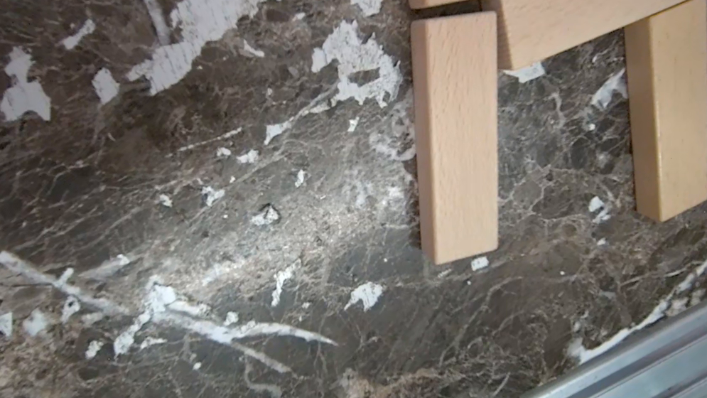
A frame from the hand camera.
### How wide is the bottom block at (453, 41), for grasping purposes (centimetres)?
About 3.1cm

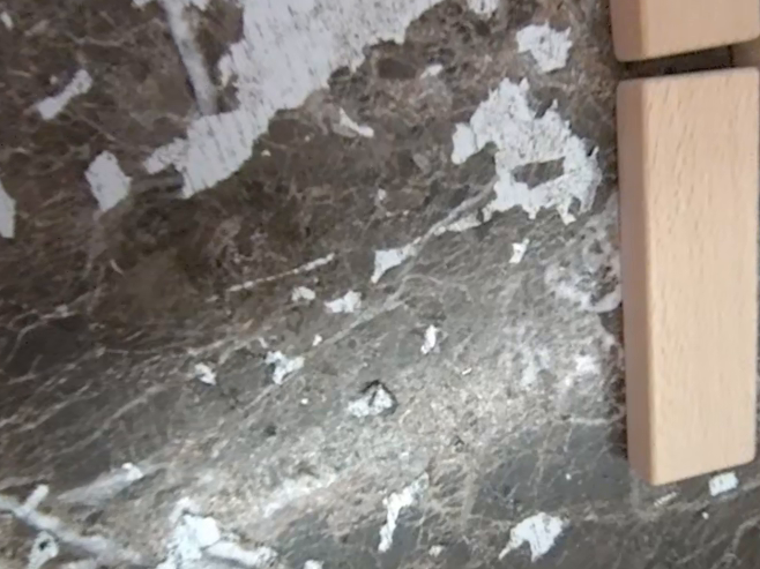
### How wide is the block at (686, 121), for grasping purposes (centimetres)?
About 3.2cm

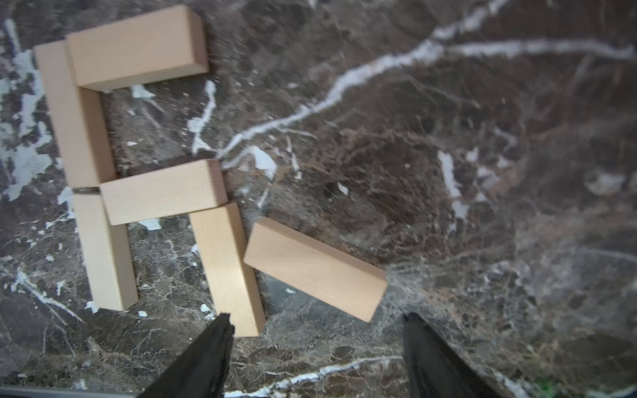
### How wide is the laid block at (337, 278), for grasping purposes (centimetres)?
About 3.2cm

